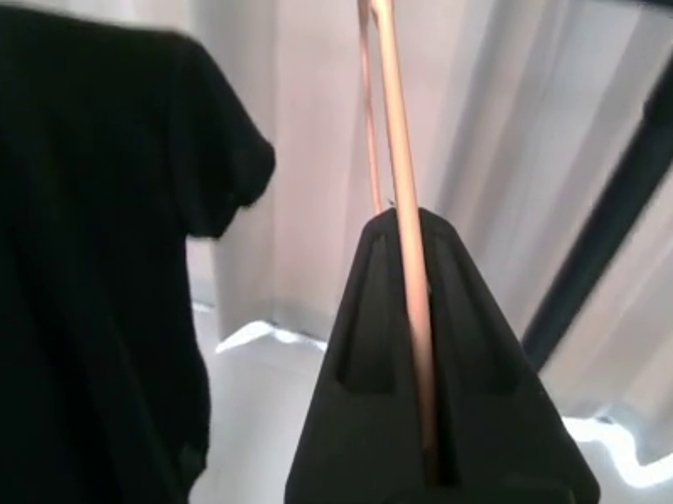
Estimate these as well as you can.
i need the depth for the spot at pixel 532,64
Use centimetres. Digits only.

78.9

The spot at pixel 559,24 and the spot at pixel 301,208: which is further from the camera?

spot at pixel 301,208

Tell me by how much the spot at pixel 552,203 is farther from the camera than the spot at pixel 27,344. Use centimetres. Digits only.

53.6

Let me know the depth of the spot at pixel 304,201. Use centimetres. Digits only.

114.1

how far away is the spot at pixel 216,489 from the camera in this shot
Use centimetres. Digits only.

112.4

